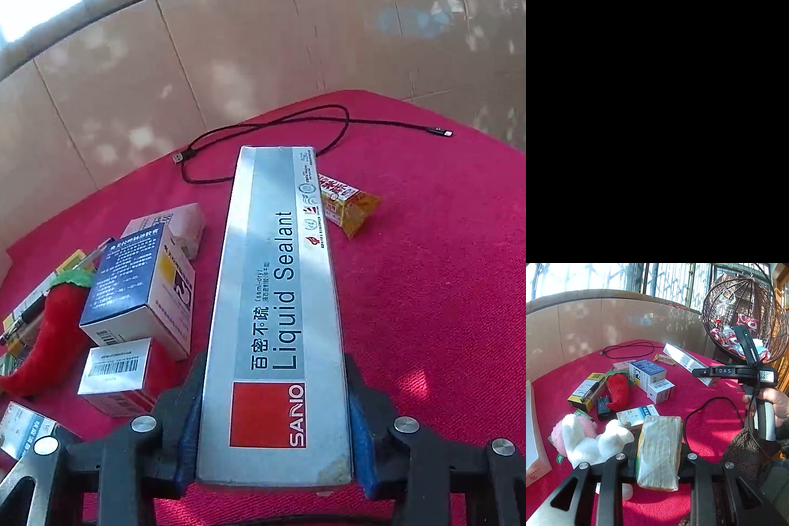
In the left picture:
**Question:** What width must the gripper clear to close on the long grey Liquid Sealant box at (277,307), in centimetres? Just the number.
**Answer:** 4.1

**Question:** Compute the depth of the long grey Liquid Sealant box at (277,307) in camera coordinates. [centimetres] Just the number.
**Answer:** 11.0

